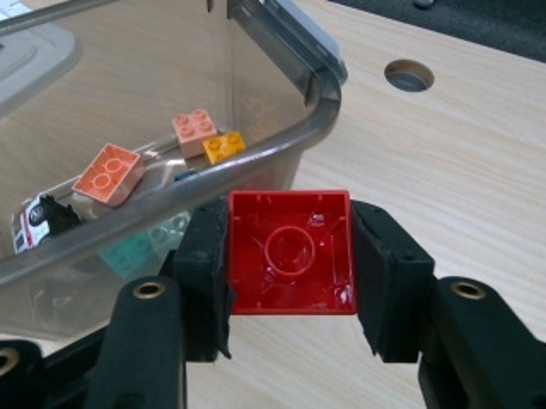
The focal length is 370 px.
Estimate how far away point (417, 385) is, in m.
0.23
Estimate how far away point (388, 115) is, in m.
0.35
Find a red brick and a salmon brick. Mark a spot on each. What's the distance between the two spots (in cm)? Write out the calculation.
Red brick: pixel (290, 254), depth ≈ 9.8 cm
Salmon brick: pixel (193, 130), depth ≈ 30.9 cm
Gap in the image plane ≈ 9.6 cm
Depth gap = 30.9 - 9.8 = 21.1 cm
Straight-line distance = sqrt(gap in the image plane^2 + depth gap^2) = sqrt(9.6^2 + 21.1^2) = 23.2 cm
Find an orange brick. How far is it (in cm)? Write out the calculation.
Pixel: (110, 171)
Opposite edges: (94, 199), (130, 151)
Size in the image = sqrt((130 - 94)^2 + (199 - 151)^2) = 60 px
Physical size ≈ 4.7 cm
Depth = focal length * physical size / size in the image = 370 * 4.7 / 60 = 29.0 cm
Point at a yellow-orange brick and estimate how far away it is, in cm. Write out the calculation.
Pixel: (224, 144)
Opposite edges: (205, 154), (241, 137)
Size in the image = sqrt((241 - 205)^2 + (154 - 137)^2) = 40 px
Physical size ≈ 3.2 cm
Depth = focal length * physical size / size in the image = 370 * 3.2 / 40 = 29.6 cm
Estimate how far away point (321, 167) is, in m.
0.32
